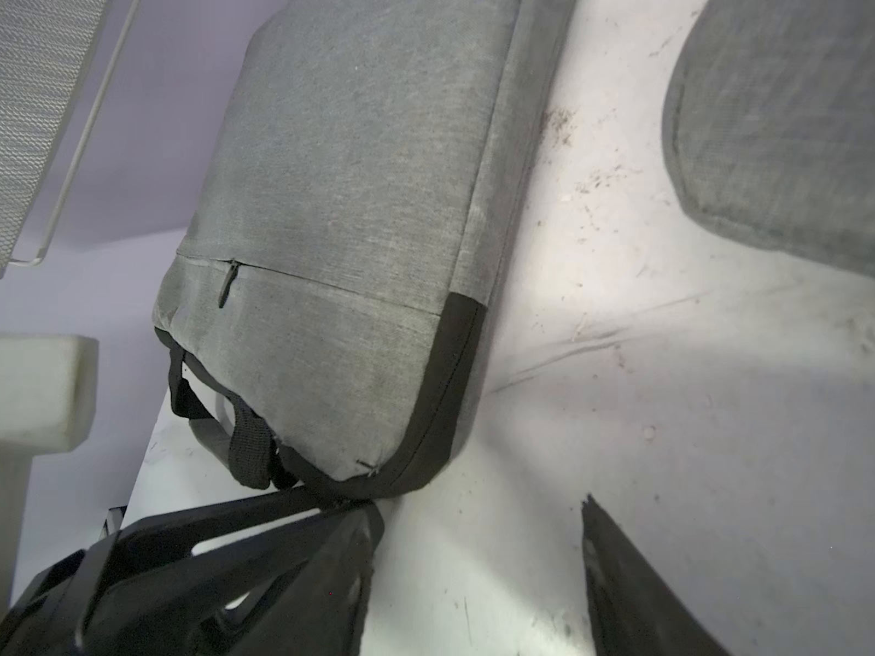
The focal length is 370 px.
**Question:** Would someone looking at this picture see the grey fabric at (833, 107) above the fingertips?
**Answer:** yes

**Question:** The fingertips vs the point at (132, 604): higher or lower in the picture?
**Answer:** higher

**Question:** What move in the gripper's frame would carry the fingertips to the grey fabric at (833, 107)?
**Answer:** right by 7.0 centimeters, up by 9.1 centimeters, forward by 1.9 centimeters

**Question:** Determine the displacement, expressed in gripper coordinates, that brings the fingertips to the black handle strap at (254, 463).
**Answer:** left by 11.4 centimeters, down by 5.7 centimeters, forward by 7.7 centimeters

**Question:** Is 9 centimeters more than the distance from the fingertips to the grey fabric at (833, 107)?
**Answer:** no

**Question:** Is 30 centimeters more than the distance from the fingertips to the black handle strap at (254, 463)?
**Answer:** yes

